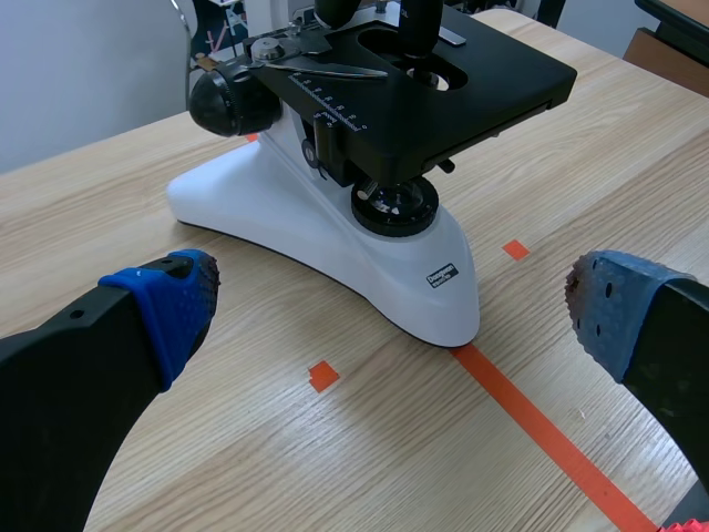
point (161, 231) camera depth:
0.413 meters
point (213, 78) distance from viewpoint:
0.292 meters
depth reading for point (90, 341):
0.073 meters
additional distance point (63, 71) beyond point (170, 428):
0.779 meters
point (91, 287) depth (from camera):
0.370 meters
sensor-to-point (571, 391) distance:
0.318 meters
